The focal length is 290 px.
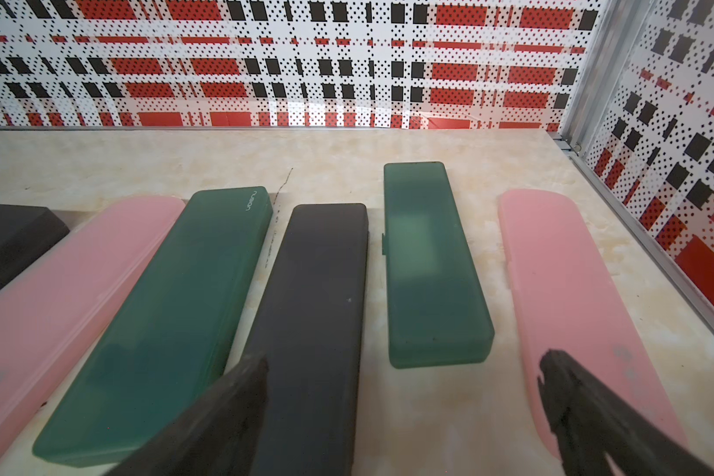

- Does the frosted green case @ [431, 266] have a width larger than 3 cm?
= Yes
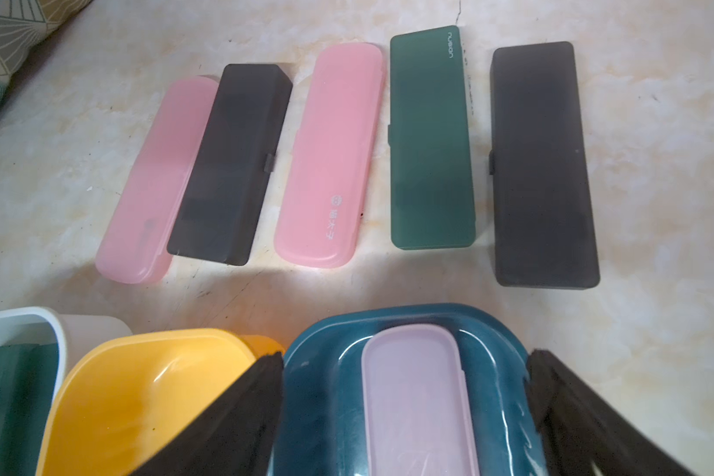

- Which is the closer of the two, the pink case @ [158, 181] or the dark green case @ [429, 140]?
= dark green case
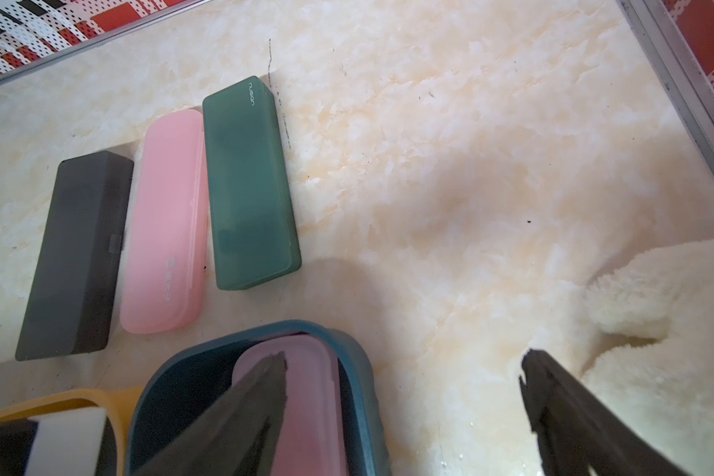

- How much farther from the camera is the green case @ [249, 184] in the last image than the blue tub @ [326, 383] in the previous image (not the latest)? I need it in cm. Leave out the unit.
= 5.2
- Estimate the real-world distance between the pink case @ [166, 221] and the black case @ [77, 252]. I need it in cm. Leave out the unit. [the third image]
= 9.6
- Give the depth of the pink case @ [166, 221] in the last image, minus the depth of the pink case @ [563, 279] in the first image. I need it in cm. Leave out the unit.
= 5.3
